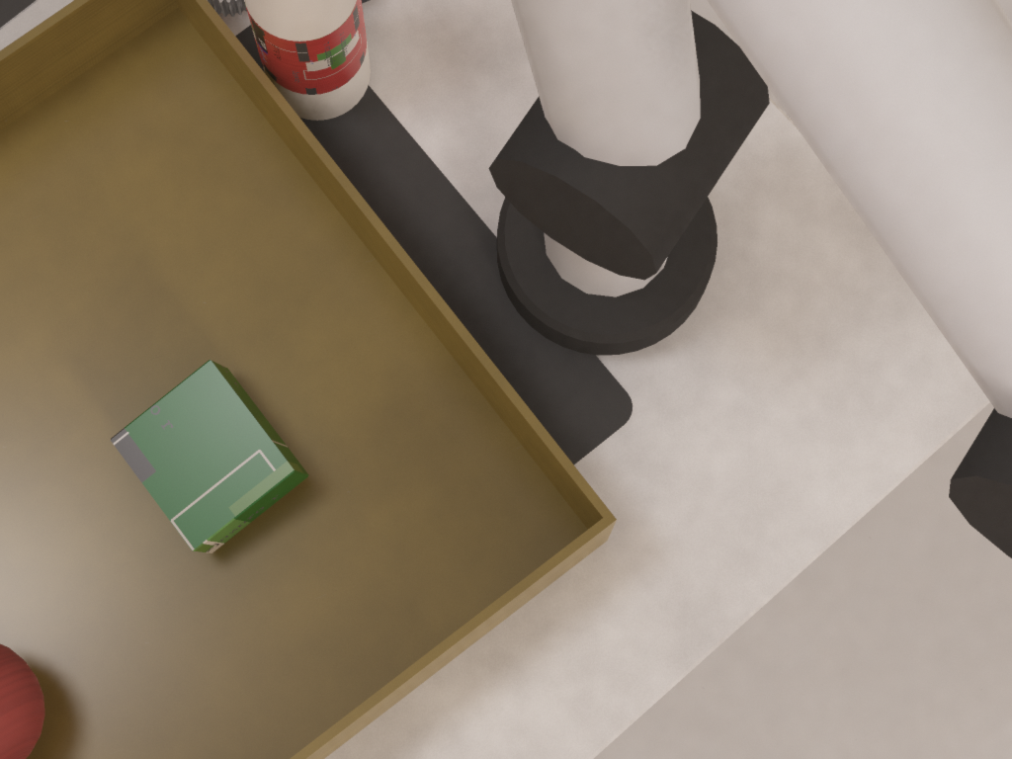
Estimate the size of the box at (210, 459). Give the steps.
Physical span: about 8.1 cm
Endpoints: (163, 397), (255, 518)
Apparent span = sqrt((255 - 163)^2 + (518 - 397)^2) = 152 px
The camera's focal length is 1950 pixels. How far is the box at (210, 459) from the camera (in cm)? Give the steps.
Distance from the camera = focal length * physical span / apparent span = 1950 * 8.1 / 152 = 103.9 cm
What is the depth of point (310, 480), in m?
1.068
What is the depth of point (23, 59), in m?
1.059
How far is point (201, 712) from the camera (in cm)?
103.9
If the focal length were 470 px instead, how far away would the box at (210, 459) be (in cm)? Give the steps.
Distance from the camera = focal length * physical span / apparent span = 470 * 8.1 / 152 = 25.0 cm
